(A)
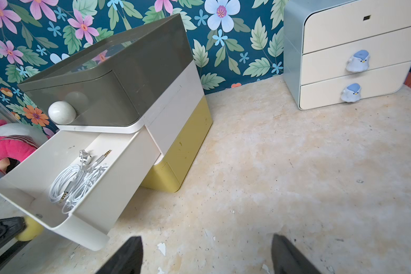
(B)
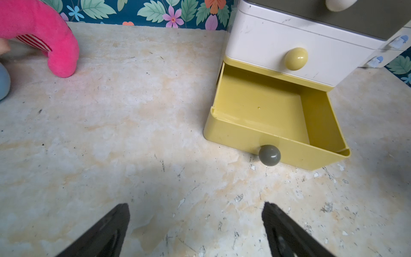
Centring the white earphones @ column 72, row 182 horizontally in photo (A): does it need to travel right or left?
right
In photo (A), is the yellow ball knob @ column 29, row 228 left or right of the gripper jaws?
left
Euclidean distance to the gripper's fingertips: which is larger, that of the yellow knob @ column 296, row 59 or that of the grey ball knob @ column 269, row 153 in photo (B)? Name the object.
the yellow knob
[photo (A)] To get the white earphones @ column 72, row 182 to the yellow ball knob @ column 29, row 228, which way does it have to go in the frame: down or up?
down
